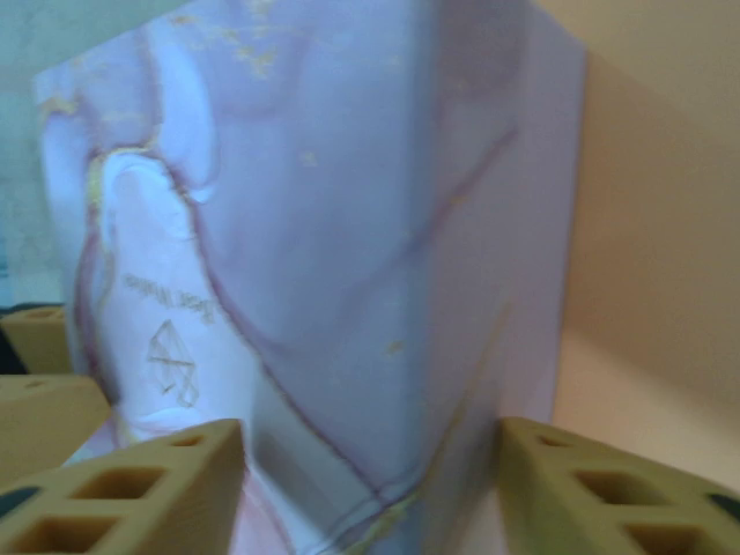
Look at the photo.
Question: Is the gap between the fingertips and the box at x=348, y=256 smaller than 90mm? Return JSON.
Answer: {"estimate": true}

